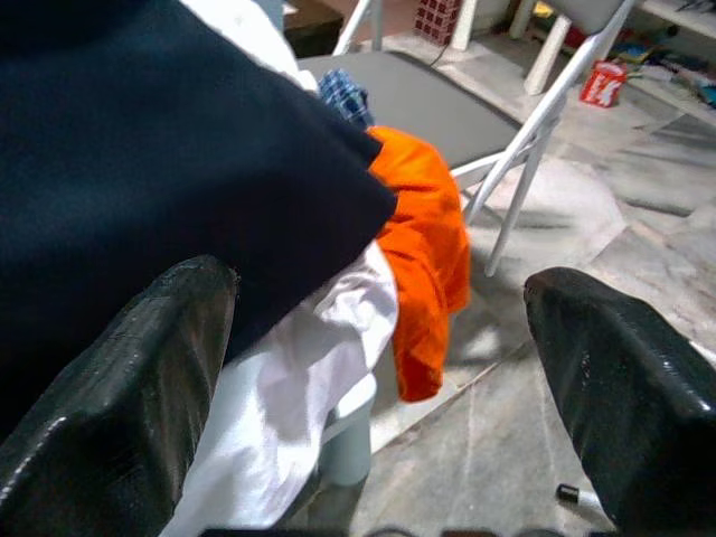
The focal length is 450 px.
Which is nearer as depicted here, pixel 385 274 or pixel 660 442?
pixel 660 442

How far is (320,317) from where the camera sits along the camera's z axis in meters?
0.21

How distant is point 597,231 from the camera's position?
122.3 centimetres

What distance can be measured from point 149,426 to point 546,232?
4.102ft

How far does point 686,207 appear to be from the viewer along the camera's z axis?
4.387 feet

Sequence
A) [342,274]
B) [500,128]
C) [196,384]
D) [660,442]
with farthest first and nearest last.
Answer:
[500,128], [342,274], [196,384], [660,442]

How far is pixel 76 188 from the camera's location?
104mm

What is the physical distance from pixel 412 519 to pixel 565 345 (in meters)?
0.74

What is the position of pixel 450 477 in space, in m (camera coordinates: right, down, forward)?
(0.155, 0.361, 0.762)

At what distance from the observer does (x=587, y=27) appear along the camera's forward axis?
25.45 inches

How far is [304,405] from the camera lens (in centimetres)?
20.4

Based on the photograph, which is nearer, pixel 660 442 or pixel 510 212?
pixel 660 442

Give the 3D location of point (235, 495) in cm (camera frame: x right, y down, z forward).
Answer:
(-4.9, 9.2, 17.8)

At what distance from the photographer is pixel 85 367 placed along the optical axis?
0.06 metres

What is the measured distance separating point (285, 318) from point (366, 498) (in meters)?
0.64

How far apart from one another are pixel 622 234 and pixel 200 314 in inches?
53.78

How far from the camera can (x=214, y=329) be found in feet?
0.29

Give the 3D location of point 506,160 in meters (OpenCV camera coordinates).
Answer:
(0.226, -0.157, 0.693)

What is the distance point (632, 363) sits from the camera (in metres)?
0.07

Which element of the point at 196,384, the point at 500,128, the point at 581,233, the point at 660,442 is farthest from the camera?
the point at 581,233

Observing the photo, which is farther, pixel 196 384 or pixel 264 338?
pixel 264 338

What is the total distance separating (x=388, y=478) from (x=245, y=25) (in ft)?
2.27
